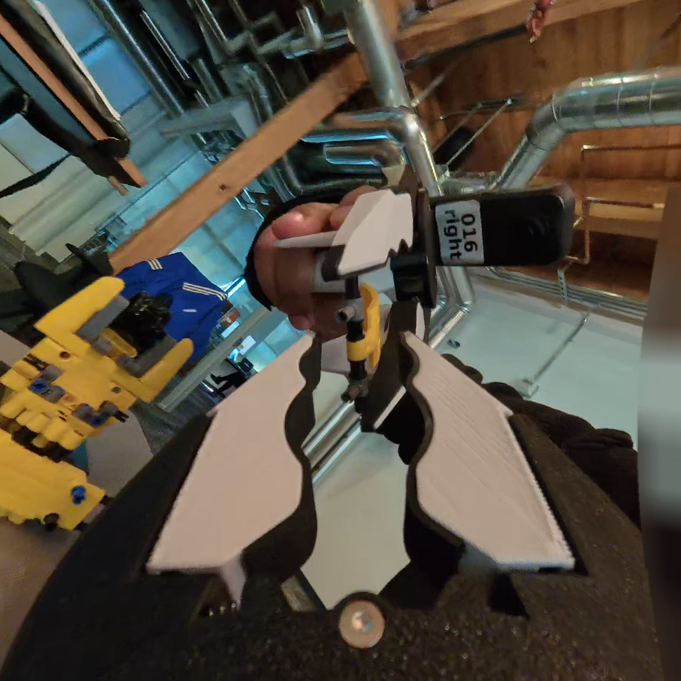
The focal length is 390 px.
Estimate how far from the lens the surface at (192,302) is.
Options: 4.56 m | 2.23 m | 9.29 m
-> 2.23 m
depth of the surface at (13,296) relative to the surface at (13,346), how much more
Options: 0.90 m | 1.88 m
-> 1.88 m
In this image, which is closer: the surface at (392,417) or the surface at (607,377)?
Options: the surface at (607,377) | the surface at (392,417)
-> the surface at (392,417)
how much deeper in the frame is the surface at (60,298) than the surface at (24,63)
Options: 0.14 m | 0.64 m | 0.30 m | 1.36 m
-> 0.64 m
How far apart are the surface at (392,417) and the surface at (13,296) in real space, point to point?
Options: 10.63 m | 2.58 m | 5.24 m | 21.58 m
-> 2.58 m
